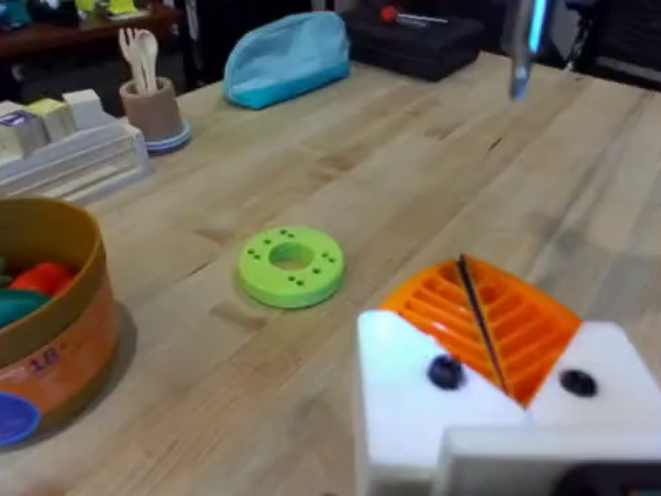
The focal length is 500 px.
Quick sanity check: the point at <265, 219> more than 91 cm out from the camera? No
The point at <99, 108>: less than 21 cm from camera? No
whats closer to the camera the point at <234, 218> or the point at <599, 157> point at <234, 218>
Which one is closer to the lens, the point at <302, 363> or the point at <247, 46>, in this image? point at <302, 363>
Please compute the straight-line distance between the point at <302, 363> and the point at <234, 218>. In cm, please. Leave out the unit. 19.1
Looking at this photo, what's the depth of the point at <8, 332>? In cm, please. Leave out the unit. 24.8
